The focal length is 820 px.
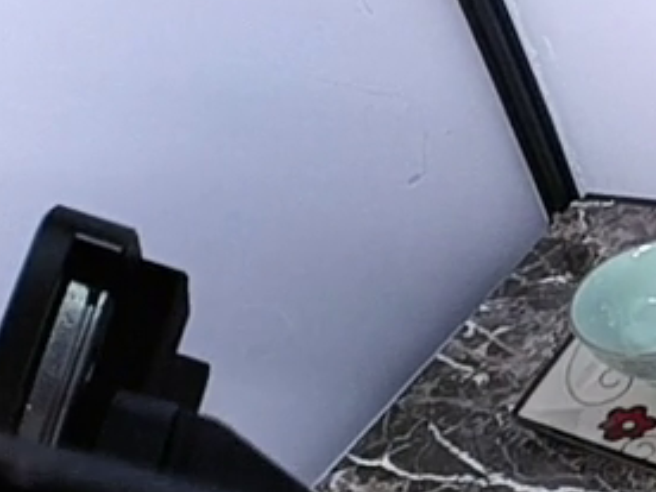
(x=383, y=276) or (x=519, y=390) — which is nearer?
(x=519, y=390)

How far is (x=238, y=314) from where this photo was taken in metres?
0.631

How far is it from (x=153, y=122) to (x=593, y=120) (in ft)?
1.356

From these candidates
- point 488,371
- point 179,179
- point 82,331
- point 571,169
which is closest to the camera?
point 82,331

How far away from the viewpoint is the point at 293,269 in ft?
2.157

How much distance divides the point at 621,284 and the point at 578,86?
0.247 metres

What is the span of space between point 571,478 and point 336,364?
244mm

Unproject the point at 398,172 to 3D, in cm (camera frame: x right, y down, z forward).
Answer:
(6.1, -6.5, 71.5)

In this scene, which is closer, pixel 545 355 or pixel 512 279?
pixel 545 355

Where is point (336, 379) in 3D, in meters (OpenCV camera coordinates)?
(0.007, 0.114, 0.694)

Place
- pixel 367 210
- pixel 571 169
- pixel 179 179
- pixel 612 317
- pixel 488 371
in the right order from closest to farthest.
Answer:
pixel 612 317, pixel 179 179, pixel 488 371, pixel 367 210, pixel 571 169

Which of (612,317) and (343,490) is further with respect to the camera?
(343,490)

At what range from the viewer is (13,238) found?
0.522m

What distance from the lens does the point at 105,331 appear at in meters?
0.121

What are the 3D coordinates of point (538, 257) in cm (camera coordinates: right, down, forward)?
(19.5, 1.0, 73.8)

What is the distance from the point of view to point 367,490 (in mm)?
596

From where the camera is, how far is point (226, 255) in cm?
62.1

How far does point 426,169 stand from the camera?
734mm

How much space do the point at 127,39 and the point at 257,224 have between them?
176 mm

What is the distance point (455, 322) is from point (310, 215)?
20.1cm

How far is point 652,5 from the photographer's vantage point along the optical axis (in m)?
0.609

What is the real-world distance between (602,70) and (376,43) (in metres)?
0.205

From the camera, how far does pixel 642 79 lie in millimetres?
665
